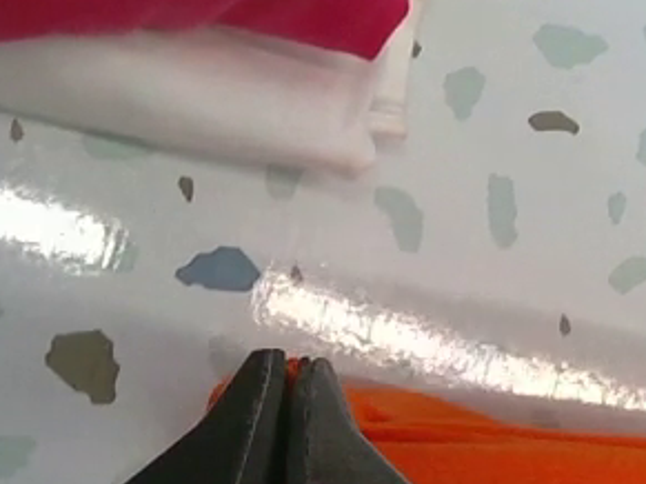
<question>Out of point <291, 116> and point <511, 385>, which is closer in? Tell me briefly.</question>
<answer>Looks like point <291, 116>.</answer>
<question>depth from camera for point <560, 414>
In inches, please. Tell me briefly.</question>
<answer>The depth is 8.8 inches.</answer>
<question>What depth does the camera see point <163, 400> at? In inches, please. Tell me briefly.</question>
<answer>Approximately 8.2 inches.</answer>
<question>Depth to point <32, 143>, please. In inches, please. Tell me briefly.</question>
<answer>That's 8.1 inches.</answer>
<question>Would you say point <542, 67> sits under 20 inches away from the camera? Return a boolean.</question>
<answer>true</answer>
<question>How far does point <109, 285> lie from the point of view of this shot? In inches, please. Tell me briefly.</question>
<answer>Close to 8.2 inches.</answer>
